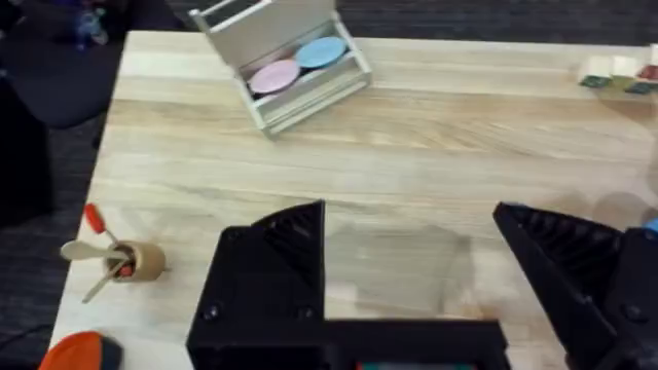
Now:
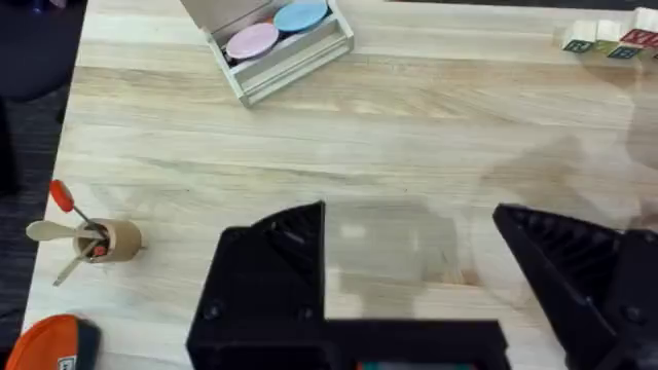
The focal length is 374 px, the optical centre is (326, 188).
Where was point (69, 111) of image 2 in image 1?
[105, 140]
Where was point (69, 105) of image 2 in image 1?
[105, 134]
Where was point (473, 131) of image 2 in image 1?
[488, 163]
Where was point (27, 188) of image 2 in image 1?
[62, 209]
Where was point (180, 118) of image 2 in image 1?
[206, 147]
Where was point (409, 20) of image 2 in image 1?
[426, 56]
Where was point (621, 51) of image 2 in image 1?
[638, 87]
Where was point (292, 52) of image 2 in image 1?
[312, 87]
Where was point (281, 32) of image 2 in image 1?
[302, 68]
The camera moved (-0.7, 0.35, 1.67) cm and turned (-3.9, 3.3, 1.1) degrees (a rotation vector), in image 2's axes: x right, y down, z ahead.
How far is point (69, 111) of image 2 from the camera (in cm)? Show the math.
Same point in image 1: (105, 140)
Lens distortion: small
Without the rotation = (105, 140) rotated by (3.9, -3.3, -1.1) degrees = (71, 116)
Shift in y = 116 - 111 = 5 px, too small to triangulate
Depth by eye ≈ 58.8 cm
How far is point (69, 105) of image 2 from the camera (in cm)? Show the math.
Same point in image 1: (105, 134)
Lens distortion: small
Without the rotation = (105, 134) rotated by (3.9, -3.3, -1.1) degrees = (71, 110)
Shift in y = 110 - 105 = 5 px, too small to triangulate
Depth by eye ≈ 59.0 cm
